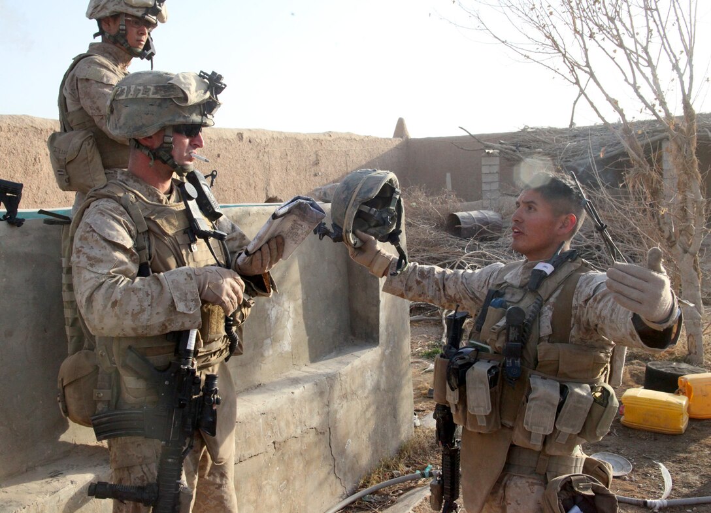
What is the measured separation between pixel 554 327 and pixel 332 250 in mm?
2312

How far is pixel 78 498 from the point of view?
260cm

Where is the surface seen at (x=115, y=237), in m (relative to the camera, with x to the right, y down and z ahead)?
(-0.84, -0.07, 2.25)

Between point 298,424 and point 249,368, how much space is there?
0.46m

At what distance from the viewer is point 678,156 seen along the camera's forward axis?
641 centimetres

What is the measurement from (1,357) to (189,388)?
2.88 ft

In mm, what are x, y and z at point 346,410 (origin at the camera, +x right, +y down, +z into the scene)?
(-63, 1030, 4312)

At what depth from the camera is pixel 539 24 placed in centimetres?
687

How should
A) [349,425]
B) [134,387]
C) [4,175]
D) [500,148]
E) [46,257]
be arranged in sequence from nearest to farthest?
[134,387], [46,257], [349,425], [4,175], [500,148]

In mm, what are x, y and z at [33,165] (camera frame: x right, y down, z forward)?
(-3381, -959, 6770)

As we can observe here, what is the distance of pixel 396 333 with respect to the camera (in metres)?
4.93

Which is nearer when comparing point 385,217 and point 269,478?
point 385,217

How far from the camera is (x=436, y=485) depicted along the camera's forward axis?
2.95 metres

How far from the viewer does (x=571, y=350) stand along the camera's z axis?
97.7 inches

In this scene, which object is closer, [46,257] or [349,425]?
[46,257]

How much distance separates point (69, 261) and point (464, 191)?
1350 centimetres

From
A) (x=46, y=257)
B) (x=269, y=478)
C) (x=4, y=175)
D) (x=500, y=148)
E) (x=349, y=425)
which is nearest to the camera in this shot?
(x=46, y=257)

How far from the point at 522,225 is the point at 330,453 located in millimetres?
2163

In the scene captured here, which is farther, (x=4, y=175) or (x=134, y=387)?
(x=4, y=175)

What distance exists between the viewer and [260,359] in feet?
12.8

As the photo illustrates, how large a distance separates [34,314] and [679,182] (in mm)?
5966

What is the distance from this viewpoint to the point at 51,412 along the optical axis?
2797 millimetres

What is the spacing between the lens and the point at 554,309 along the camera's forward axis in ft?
8.38
